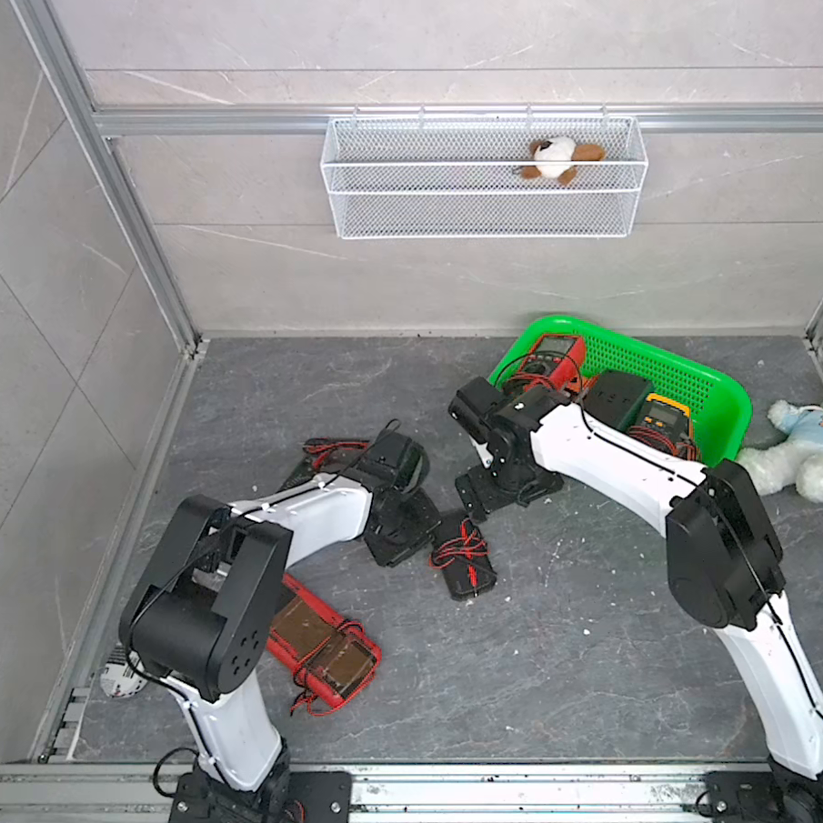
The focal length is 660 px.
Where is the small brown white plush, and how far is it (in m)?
(551, 157), 0.890 m
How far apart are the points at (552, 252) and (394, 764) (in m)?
0.796
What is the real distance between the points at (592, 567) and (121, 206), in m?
0.889
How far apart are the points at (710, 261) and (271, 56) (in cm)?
76.1
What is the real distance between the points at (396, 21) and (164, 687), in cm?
78.9
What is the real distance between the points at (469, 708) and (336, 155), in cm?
75.9
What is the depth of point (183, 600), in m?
0.499
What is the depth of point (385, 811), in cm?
76.1
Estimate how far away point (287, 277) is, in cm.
116.1
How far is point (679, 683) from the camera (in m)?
0.841
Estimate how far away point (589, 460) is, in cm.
64.8
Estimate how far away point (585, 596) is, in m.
0.913
